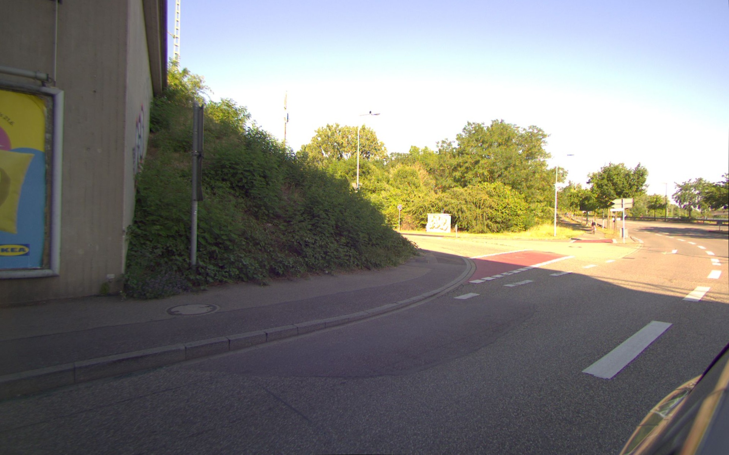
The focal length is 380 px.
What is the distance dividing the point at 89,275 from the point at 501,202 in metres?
40.5

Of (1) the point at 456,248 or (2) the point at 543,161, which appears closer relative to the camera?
(1) the point at 456,248

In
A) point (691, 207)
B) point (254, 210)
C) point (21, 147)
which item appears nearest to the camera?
point (21, 147)

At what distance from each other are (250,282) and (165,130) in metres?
8.61

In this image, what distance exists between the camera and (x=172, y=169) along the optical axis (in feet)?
35.7

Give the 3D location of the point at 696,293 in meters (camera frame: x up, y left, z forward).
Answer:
(-1.50, -7.46, 8.36)

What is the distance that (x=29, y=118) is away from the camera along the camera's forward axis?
554 centimetres

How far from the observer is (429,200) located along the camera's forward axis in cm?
4414

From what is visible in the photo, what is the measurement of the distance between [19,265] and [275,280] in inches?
159

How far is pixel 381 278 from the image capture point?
29.7 feet

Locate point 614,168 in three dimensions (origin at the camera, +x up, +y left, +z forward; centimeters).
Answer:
(590, -2871, 4247)

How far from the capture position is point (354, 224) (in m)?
12.2

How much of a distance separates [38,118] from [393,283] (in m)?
6.87

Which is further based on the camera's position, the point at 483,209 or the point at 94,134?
the point at 483,209

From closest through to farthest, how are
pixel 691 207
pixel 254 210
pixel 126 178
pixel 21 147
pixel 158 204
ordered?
1. pixel 21 147
2. pixel 126 178
3. pixel 158 204
4. pixel 254 210
5. pixel 691 207

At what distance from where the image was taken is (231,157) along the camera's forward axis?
10874 millimetres

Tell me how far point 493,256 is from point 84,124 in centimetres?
1419

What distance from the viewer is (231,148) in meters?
13.6

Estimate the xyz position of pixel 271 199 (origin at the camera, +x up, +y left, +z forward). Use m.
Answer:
(0.64, 2.49, 10.63)

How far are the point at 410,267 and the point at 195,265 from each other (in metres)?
6.42

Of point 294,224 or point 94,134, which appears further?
point 294,224

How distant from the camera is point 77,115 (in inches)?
233

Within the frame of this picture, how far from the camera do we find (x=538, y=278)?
10382 millimetres
